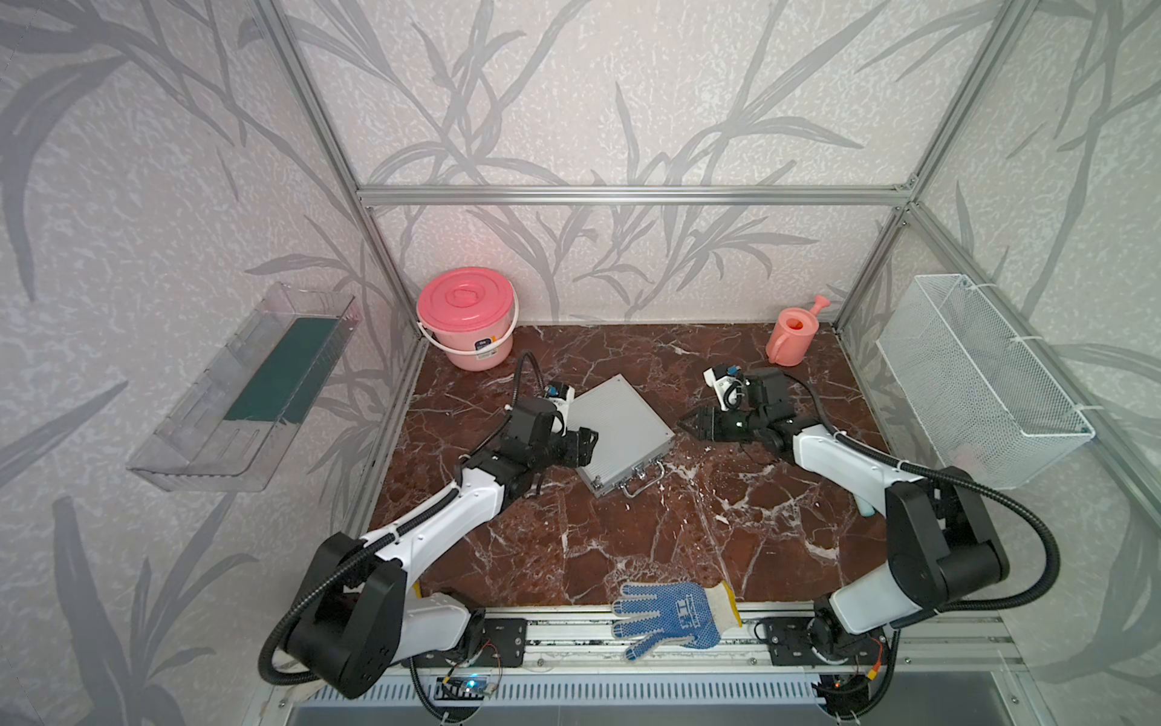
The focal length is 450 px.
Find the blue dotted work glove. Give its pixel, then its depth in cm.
(684, 614), 77.7 cm
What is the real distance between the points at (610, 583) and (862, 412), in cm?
70.5
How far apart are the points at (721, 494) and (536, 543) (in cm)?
38.7
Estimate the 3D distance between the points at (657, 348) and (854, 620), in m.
0.72
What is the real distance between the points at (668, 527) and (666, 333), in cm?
53.0
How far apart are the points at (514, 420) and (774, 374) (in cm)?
41.9
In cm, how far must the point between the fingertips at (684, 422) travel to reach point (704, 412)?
9.2
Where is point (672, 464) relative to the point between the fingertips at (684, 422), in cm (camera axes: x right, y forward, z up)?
-1.4, 7.2, -10.2
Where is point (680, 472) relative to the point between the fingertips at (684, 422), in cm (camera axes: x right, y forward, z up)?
0.2, 6.0, -11.6
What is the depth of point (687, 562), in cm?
83.9
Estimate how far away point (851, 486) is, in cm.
56.3
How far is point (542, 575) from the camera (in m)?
0.82
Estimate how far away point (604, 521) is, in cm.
88.7
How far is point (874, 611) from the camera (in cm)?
57.7
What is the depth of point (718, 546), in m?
0.86
